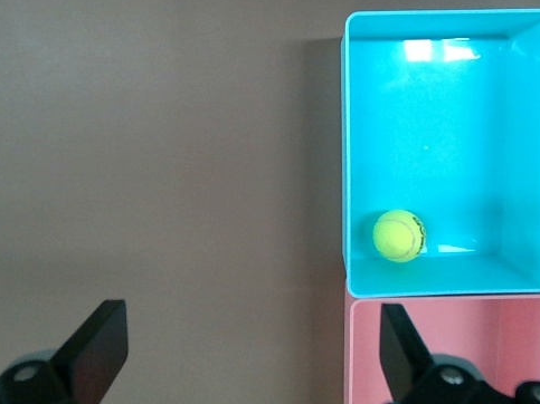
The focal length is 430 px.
Does the yellow-green tennis ball near [397, 234] stretch wider than 30 millimetres? yes
Compare the depth of the pink bin near [462, 316] and the blue bin near [450, 20]; which is closer to the camera? the blue bin
